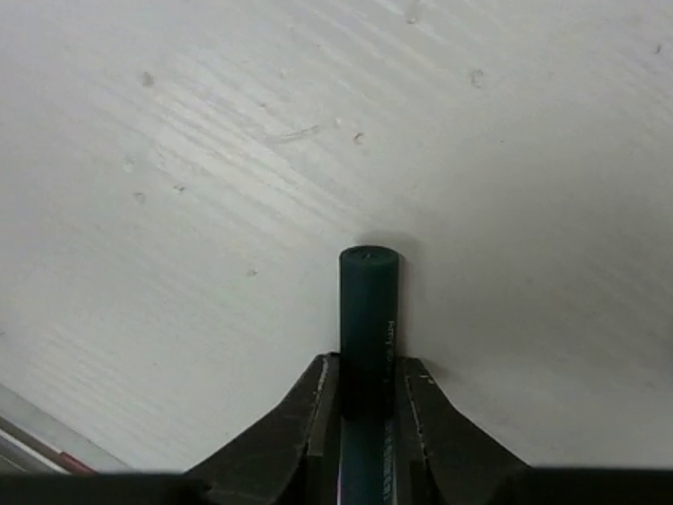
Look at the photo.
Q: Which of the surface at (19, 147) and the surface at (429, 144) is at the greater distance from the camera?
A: surface at (19, 147)
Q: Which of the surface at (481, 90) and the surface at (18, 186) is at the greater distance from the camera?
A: surface at (18, 186)
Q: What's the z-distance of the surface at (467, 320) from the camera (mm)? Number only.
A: 139
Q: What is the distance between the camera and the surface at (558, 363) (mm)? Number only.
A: 136
